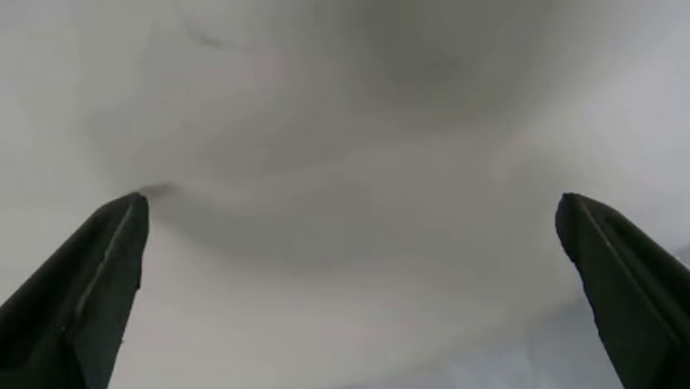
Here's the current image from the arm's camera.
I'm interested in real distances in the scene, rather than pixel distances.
- Give an estimate of the distance between the spot at (555, 351) and the spot at (569, 381). A rough figure will do.
- 37mm
- Give an estimate of the distance between the spot at (555, 371) and the spot at (465, 386). A rough figure will do.
- 119mm
- What's the range from the camera to the spot at (465, 386)? A rough figure will do.
- 733mm
- Would you say the spot at (555, 351) lies more than 900mm from where the camera is?
- nope
- Give me the depth of the spot at (555, 371). A rough figure will do.
- 676mm
- Let me know the depth of the spot at (569, 381). A rough figure will do.
- 665mm
